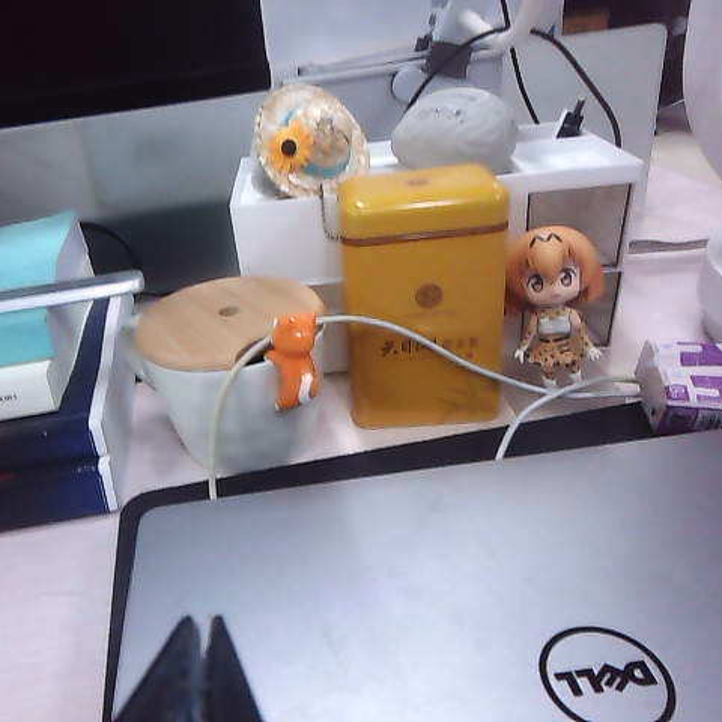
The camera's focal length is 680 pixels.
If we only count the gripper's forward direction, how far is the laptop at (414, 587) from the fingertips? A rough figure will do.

11 cm

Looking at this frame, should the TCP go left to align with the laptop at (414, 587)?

no

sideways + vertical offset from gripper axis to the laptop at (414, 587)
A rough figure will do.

6 cm right, 12 cm down

